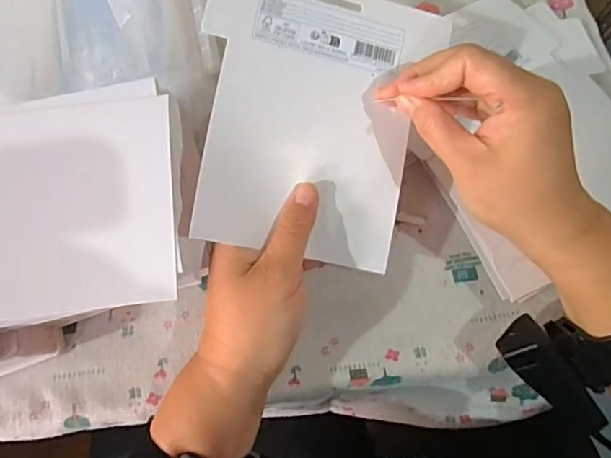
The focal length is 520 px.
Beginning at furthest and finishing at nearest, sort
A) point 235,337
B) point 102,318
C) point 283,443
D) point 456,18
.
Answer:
point 283,443
point 456,18
point 102,318
point 235,337

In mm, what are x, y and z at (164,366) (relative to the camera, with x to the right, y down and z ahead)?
(-95, 90, 361)

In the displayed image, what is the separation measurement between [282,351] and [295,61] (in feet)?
0.583

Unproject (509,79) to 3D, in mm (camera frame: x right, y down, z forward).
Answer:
(105, -78, 263)

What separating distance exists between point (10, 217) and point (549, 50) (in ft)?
1.361

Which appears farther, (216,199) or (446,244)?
(446,244)

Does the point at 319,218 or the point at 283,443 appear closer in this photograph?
the point at 319,218

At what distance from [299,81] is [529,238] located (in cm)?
16.5

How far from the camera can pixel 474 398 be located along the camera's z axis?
42.4cm

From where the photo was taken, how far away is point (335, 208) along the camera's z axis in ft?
1.105

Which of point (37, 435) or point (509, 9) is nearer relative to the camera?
point (37, 435)

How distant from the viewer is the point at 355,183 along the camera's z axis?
33.8cm

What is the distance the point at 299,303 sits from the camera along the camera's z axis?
311 mm

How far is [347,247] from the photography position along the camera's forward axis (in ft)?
1.111

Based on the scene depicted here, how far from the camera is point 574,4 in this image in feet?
1.442

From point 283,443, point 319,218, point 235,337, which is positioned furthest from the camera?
point 283,443

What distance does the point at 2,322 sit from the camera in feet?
1.009

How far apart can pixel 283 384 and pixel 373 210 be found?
0.128 meters

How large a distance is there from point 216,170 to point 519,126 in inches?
6.75

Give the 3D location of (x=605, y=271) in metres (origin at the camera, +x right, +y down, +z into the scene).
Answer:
(0.161, 0.021, 0.287)

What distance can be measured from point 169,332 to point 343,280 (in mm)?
125

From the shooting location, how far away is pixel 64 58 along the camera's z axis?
1.268 feet

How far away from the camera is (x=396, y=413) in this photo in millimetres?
445
